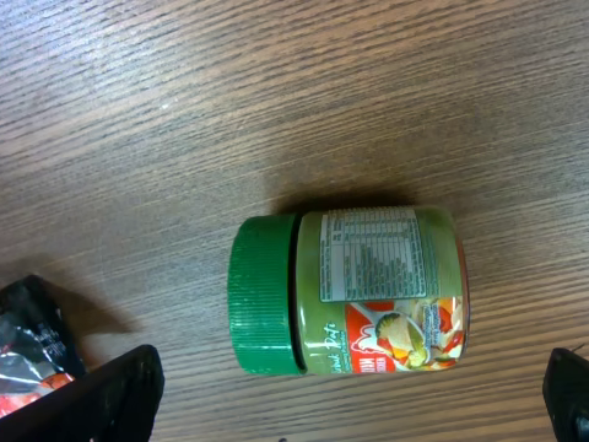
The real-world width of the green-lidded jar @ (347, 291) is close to 8.3 centimeters.
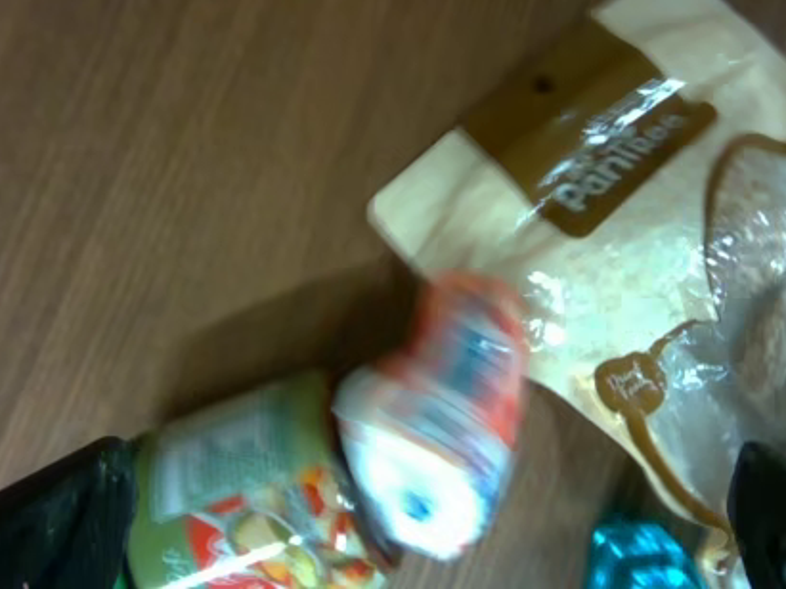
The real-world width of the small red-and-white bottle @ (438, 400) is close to 5.1 centimeters.
